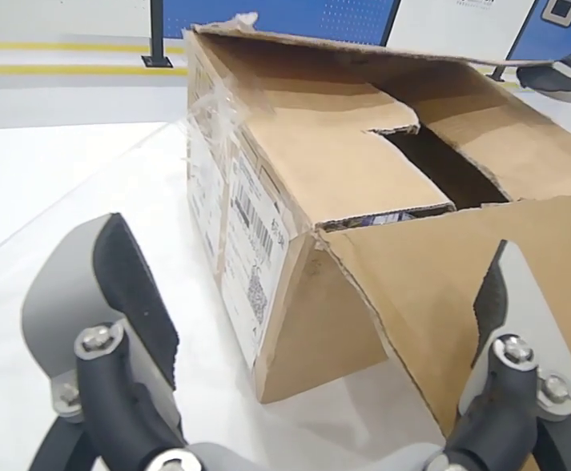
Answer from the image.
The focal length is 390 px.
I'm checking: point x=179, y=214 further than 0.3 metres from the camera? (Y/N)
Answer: Y.
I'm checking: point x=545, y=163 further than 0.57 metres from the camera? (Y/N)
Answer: N.
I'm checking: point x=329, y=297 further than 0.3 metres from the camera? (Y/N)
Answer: N.
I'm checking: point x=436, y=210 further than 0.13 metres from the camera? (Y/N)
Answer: Y.
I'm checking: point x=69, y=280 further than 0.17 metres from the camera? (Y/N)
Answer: N.
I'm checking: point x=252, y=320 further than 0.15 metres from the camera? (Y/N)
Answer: Y.
